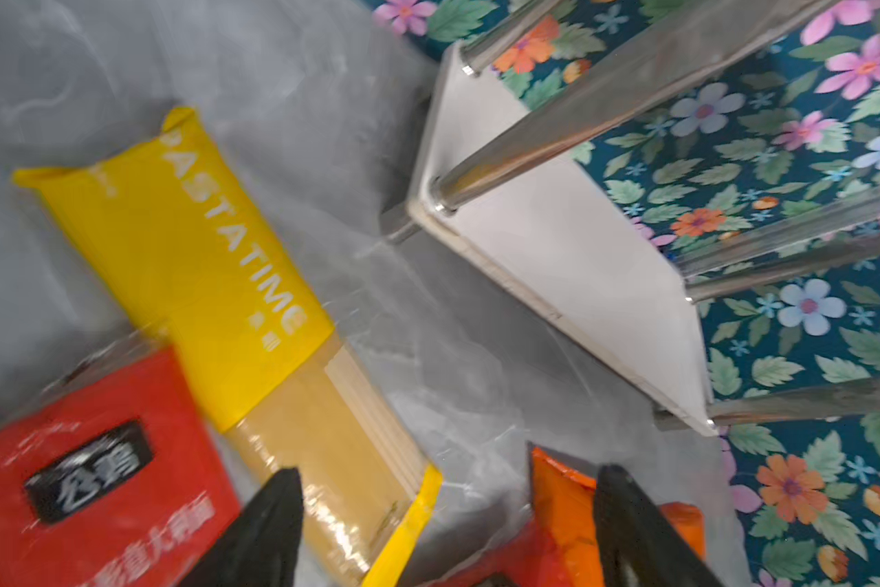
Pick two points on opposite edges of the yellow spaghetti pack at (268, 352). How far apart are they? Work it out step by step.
Physical span ≈ 26.1 cm
Edges: (113, 157), (417, 538)
Span in pixels = √((417 - 113)² + (538 - 157)²) = 487 px
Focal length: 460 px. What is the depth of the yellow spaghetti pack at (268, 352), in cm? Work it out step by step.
Distance = focal length × physical span / span in pixels = 460 × 26.1 / 487 = 24.7 cm
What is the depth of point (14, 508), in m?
0.168
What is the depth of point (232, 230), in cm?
26.1
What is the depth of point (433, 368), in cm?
36.8
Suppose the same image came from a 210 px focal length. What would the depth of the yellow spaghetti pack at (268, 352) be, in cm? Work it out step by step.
Distance = focal length × physical span / span in pixels = 210 × 26.1 / 487 = 11.3 cm
